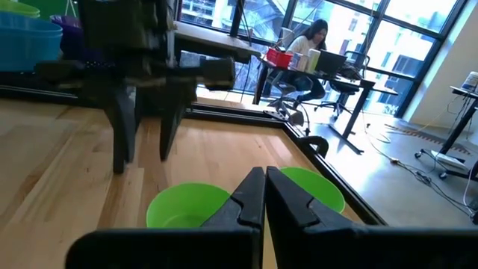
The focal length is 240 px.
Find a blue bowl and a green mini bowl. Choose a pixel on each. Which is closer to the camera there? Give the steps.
Blue bowl: at (30, 36), depth ≈ 27.6 cm
Green mini bowl: at (312, 182), depth ≈ 42.8 cm
Comparison: 27.6 < 42.8
Closer to the camera: blue bowl
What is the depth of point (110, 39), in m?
0.181
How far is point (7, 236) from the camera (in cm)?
25.0
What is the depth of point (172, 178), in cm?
39.8
